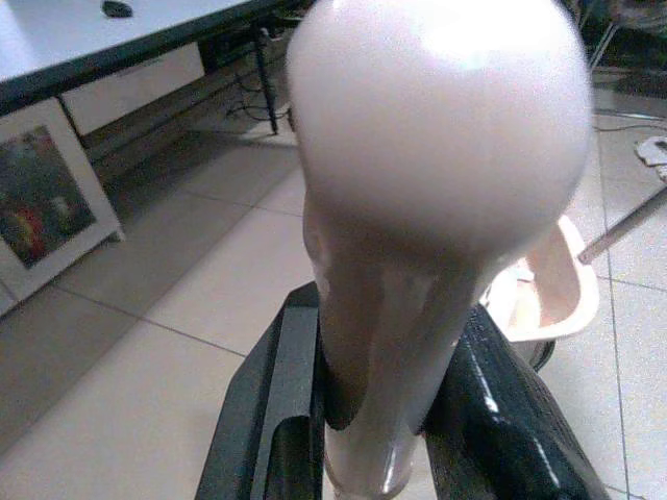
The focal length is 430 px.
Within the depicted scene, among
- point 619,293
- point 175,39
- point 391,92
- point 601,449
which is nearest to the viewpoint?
point 391,92

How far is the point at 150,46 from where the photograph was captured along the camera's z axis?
1.696 ft

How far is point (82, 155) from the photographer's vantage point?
42.19 inches

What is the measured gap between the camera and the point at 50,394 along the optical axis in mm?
877

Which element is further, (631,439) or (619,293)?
(619,293)

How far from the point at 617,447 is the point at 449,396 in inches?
34.52

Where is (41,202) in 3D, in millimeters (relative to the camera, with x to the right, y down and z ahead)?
(-725, -122, 1028)

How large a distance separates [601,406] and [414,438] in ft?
2.920

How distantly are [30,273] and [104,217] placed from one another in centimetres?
22.9

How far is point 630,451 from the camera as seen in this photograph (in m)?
0.724

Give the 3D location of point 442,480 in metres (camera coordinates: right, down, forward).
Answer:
(0.017, 0.037, 0.069)

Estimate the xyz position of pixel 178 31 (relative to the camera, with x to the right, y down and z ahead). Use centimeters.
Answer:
(-20.7, -28.8, 54.7)

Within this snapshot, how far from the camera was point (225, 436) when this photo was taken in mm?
62

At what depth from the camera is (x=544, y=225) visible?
6.1 cm

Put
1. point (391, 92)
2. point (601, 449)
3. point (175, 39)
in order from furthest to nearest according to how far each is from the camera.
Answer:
1. point (601, 449)
2. point (175, 39)
3. point (391, 92)

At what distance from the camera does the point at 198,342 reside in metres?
0.943

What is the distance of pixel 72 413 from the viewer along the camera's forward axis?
849mm

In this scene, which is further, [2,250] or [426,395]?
[2,250]

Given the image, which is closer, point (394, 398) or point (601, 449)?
point (394, 398)

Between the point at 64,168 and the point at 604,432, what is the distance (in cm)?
130.6

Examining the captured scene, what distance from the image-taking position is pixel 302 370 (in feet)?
0.207

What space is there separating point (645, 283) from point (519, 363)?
1.134 metres
